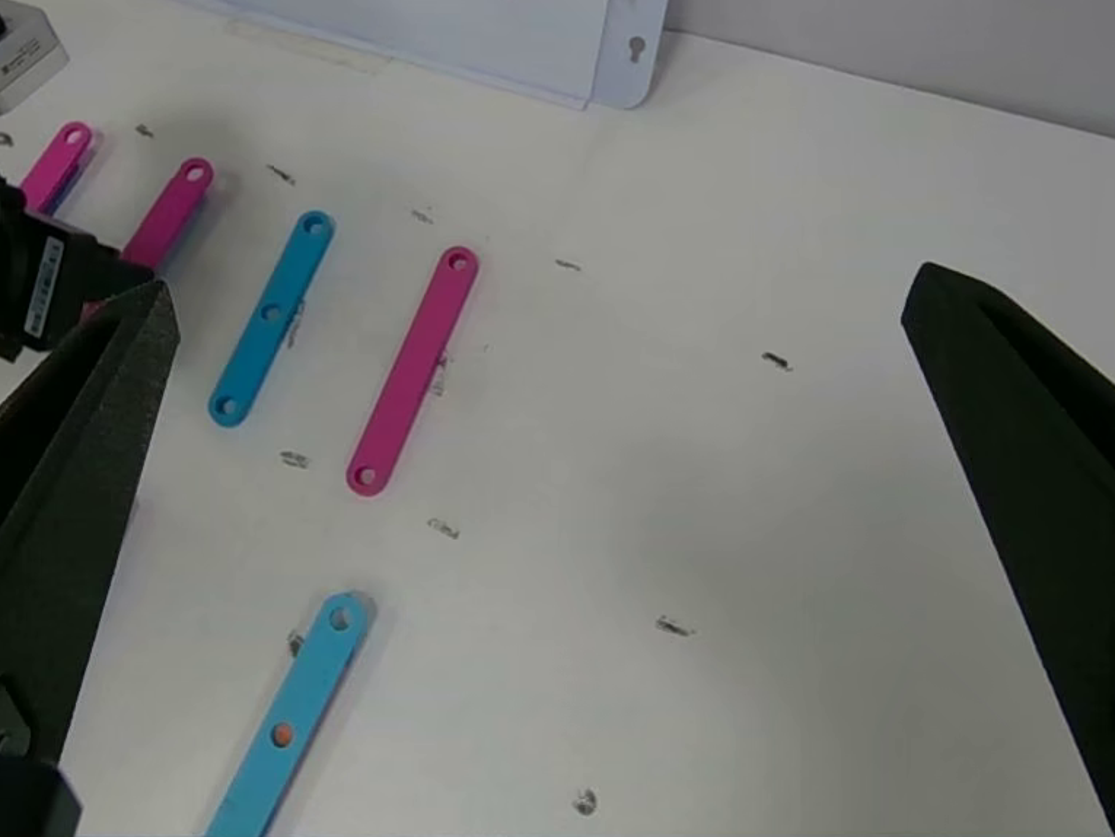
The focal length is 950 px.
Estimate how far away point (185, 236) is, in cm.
49.6
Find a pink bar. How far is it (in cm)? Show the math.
Pixel: (398, 404)
Endpoints: (360, 493), (465, 248)
Size in the image = √((465 - 360)² + (493 - 248)²) = 267 px
True size ≈ 12.9 cm
Depth = focal length · true size / size in the image = 950 · 12.9 / 267 = 45.9 cm
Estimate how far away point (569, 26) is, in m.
0.475
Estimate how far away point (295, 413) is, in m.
0.447
